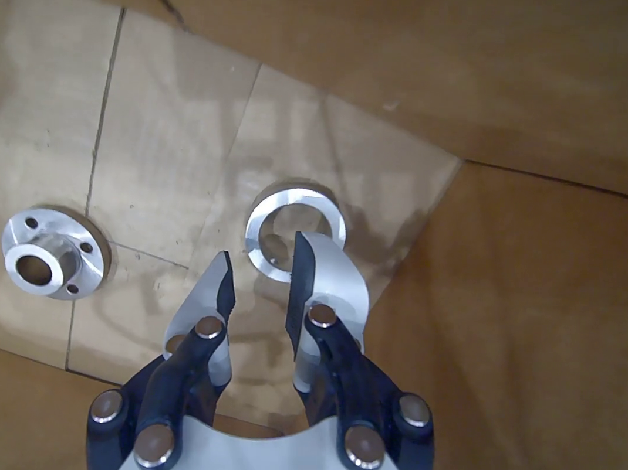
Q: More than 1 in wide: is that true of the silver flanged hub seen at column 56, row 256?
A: Yes.
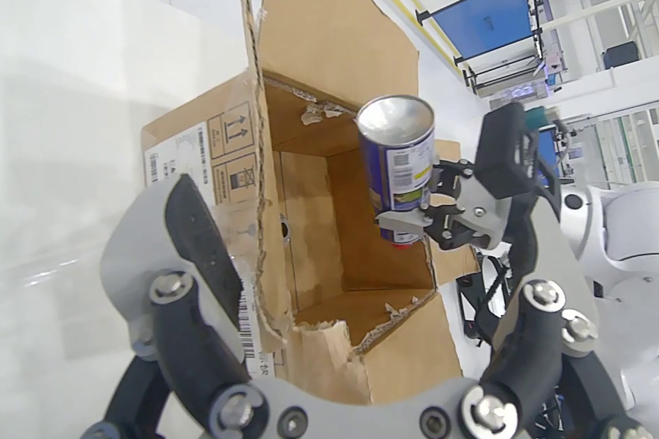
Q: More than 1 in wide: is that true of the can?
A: Yes.
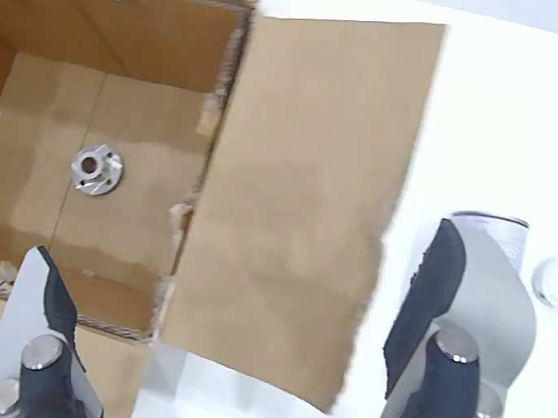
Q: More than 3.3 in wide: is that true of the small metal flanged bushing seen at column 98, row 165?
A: No.
